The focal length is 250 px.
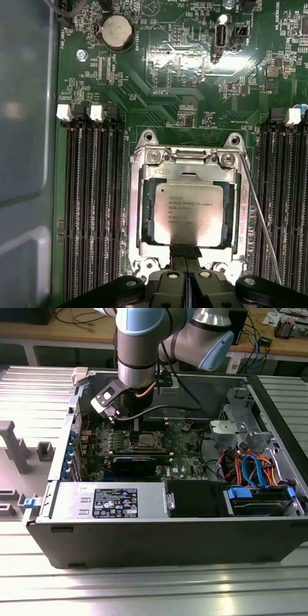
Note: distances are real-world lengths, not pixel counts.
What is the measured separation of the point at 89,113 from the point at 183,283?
11.1 centimetres

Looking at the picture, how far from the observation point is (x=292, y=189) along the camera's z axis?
153mm

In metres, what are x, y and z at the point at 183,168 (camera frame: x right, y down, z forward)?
(0.019, 0.009, 0.157)

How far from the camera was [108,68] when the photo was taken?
169mm

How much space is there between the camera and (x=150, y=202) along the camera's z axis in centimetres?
16.4

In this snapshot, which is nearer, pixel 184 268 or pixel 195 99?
pixel 184 268

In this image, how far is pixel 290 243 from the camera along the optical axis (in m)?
0.154

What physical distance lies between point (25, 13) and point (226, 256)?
0.598 ft

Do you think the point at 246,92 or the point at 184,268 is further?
the point at 246,92

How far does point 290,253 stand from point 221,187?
2.44 inches

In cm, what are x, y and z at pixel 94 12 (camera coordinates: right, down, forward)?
(-3.9, -9.4, 17.0)

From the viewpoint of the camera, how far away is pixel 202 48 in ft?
0.532

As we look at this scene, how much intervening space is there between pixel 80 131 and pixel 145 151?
0.044 m

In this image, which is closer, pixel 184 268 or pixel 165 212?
pixel 184 268

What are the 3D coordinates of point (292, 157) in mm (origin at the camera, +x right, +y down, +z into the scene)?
(87, 2, 152)

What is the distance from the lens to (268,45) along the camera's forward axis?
0.157 metres

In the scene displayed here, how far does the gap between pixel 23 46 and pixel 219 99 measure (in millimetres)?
117

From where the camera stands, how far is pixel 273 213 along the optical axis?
155 millimetres

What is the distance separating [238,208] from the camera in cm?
15.8

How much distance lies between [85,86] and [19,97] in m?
0.044

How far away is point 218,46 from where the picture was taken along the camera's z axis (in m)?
0.150
